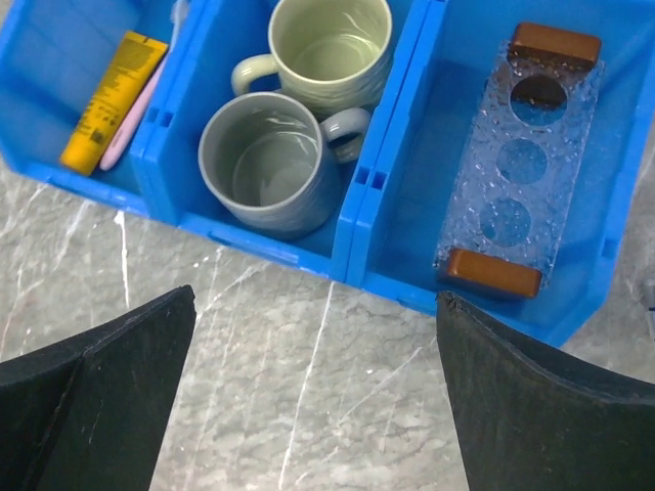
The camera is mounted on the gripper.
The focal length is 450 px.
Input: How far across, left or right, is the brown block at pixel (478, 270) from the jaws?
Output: right by 10.4 centimeters
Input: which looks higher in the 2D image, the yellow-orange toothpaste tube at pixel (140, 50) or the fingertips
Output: the yellow-orange toothpaste tube at pixel (140, 50)
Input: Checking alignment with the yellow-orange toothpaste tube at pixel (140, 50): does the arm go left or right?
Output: left
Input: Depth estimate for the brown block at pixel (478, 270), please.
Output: approx. 29.1 centimeters
